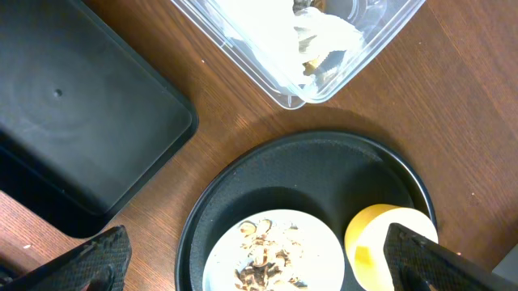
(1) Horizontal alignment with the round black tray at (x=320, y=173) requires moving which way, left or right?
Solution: Right
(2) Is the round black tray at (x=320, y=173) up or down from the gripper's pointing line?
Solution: Down
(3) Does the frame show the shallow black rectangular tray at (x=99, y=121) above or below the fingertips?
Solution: Above
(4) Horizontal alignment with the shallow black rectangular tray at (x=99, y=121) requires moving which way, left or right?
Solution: Left
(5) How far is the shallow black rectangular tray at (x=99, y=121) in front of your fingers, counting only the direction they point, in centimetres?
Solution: Around 20.3 centimetres
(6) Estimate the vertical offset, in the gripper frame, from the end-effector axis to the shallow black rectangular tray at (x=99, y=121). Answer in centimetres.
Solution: Down: 3.2 centimetres
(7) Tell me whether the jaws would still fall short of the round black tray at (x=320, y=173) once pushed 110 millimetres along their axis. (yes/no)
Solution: Yes
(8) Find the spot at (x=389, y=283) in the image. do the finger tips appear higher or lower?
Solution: Higher
